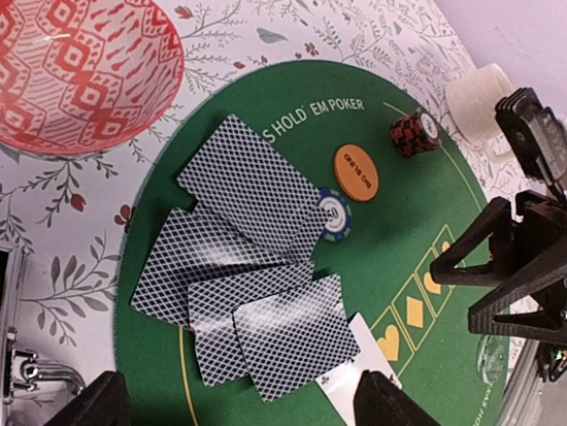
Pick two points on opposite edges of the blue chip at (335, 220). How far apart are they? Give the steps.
Physical size ≈ 3.9 cm
Endpoints: (334, 190), (337, 242)
Size in the image = sqrt((337 - 334)^2 + (242 - 190)^2) = 52 px
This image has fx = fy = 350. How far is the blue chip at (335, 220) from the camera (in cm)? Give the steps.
Distance = focal length * physical size / size in the image = 350 * 3.9 / 52 = 26.2 cm
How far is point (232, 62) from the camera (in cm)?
25.6
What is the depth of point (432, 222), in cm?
31.9
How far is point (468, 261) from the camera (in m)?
0.34
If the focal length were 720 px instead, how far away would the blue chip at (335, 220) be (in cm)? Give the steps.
Distance = focal length * physical size / size in the image = 720 * 3.9 / 52 = 54.0 cm
